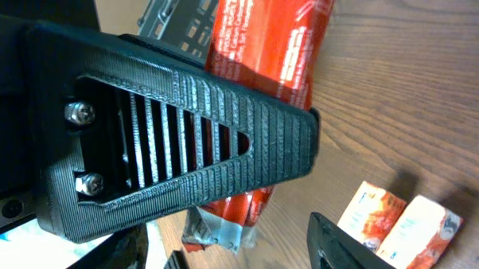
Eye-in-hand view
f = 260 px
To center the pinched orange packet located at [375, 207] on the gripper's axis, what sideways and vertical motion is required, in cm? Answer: Move 15.6 cm to the right and 9.8 cm down.
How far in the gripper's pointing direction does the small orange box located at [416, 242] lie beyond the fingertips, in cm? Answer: Close to 9.6 cm.
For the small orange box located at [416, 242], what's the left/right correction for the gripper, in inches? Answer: Best guess: 6.7 in to the right.
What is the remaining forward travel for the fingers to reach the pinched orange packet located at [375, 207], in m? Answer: 0.139 m ahead.
